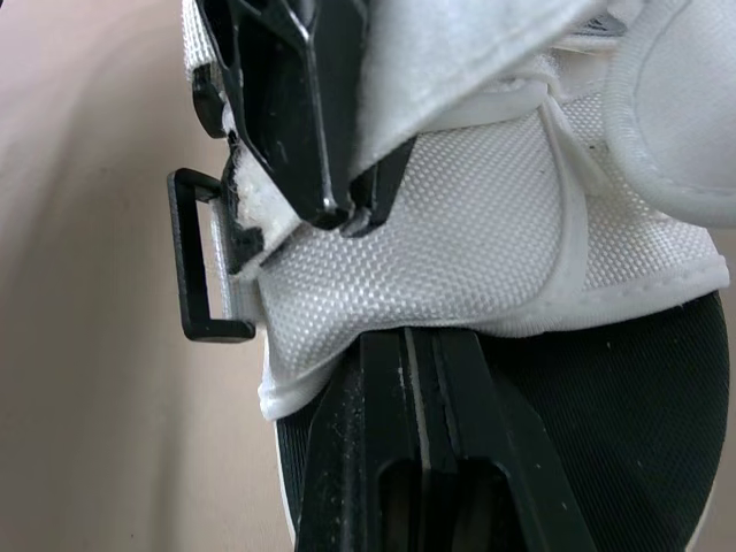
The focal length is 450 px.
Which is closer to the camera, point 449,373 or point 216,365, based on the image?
point 449,373

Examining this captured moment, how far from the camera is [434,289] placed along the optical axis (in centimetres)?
7.7

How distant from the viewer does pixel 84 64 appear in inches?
9.14

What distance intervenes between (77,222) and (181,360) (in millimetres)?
80

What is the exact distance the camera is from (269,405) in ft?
0.29

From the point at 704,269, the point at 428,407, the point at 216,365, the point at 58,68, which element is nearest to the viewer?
the point at 428,407

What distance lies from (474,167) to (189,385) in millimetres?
98

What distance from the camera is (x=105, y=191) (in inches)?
6.99

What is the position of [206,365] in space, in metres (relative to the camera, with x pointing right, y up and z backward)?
(-0.046, -0.026, -0.131)

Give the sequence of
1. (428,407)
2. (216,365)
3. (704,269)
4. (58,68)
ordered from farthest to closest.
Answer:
(58,68) > (216,365) > (704,269) > (428,407)

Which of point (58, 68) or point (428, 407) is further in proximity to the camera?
point (58, 68)

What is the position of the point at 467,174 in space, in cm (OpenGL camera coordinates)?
(1.9, 1.9, -8.4)

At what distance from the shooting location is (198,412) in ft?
0.41

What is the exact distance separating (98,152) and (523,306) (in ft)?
0.62

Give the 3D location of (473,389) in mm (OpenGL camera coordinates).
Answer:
(15, -16, -65)

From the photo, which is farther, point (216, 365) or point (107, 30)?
point (107, 30)

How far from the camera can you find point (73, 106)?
0.21 m

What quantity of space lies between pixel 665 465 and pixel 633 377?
16 mm

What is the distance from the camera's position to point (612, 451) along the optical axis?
0.267ft

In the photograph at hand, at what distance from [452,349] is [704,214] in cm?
4.3

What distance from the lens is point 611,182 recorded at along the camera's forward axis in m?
0.09

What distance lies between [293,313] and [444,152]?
0.04 m

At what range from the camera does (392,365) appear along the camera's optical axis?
69 millimetres
